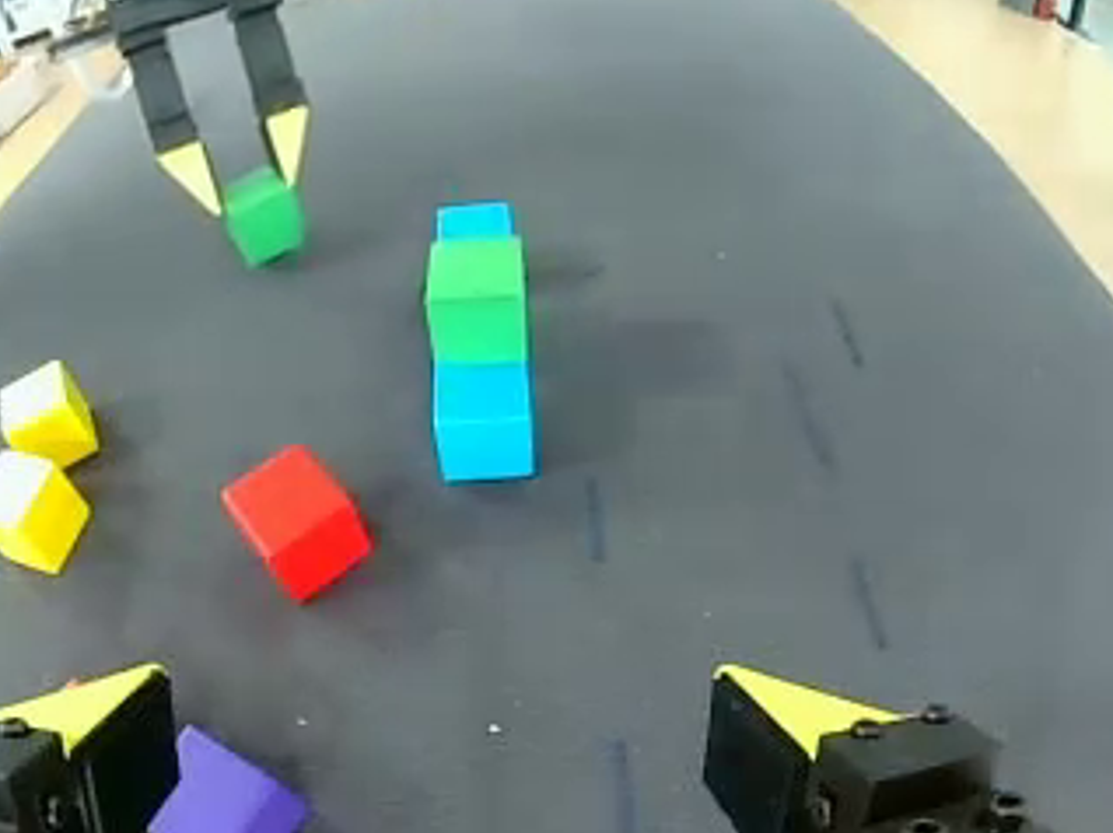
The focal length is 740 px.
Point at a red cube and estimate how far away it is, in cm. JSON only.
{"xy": [292, 512], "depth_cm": 21.0}
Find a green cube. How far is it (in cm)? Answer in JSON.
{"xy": [481, 313], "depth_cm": 22.2}
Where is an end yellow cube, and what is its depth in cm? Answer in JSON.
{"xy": [43, 407], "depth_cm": 25.1}
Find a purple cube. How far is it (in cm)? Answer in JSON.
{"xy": [229, 820], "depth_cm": 15.0}
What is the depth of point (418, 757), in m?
0.186
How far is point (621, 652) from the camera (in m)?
0.200
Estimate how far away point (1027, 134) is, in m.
1.818
